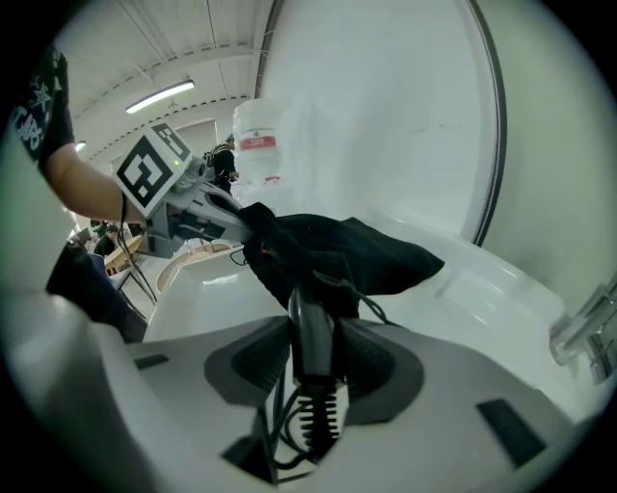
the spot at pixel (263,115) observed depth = 59.1 cm
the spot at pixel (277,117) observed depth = 62.7 cm
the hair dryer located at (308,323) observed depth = 9.7 cm
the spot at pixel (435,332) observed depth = 13.9 cm
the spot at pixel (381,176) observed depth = 35.3 cm
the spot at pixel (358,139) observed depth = 38.4 cm
